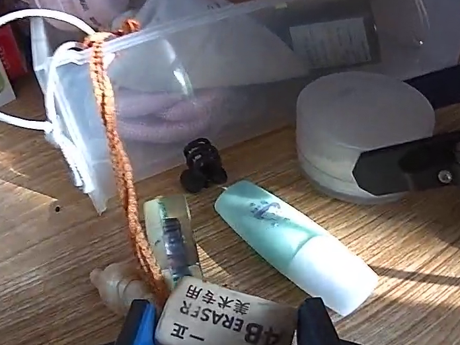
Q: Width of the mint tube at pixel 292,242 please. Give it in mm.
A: 23 millimeters
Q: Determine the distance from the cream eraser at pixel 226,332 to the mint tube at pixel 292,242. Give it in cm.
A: 4.5 centimeters
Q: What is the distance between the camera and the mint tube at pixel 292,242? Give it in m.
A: 0.145 meters
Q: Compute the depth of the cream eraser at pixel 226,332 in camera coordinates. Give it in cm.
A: 11.5 centimeters
